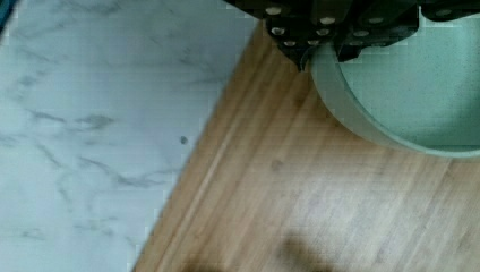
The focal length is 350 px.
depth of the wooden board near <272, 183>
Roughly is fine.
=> ~27 cm.
